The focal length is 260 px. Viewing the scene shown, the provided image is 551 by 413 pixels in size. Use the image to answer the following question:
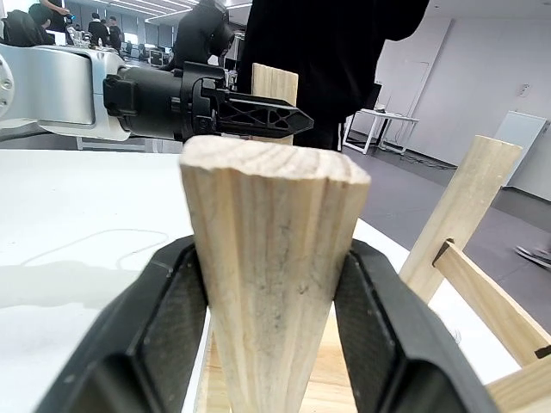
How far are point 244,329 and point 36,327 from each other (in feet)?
0.842

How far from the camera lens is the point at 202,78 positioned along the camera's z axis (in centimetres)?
17.5

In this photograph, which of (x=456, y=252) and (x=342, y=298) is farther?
(x=456, y=252)

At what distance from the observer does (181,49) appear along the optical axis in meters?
0.183

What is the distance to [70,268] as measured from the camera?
296 millimetres

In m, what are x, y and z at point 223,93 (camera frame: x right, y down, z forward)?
(-0.034, -0.087, 0.177)

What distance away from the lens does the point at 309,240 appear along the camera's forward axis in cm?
7.1

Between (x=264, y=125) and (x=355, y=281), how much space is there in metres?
0.147

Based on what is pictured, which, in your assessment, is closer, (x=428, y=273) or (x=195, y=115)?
(x=195, y=115)

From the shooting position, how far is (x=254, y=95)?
0.197 m

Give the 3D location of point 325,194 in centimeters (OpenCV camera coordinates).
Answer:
(1.3, -0.7, 6.5)

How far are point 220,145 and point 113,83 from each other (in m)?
0.162

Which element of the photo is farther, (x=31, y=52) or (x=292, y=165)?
(x=31, y=52)

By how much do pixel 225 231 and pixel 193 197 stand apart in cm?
1.2

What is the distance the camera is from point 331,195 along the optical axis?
0.065 m

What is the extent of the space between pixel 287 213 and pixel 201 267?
3.0cm

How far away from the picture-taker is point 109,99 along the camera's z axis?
179 mm

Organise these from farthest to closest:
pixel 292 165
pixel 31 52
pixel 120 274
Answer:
pixel 120 274, pixel 31 52, pixel 292 165

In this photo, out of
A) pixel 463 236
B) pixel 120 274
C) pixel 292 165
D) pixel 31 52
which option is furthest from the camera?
pixel 120 274

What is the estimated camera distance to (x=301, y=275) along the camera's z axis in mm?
76

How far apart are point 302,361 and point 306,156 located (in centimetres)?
7.5

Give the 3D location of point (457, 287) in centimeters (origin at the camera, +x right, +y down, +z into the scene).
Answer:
(13.7, 4.9, 19.5)

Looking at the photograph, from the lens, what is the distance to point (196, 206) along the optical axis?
0.218ft
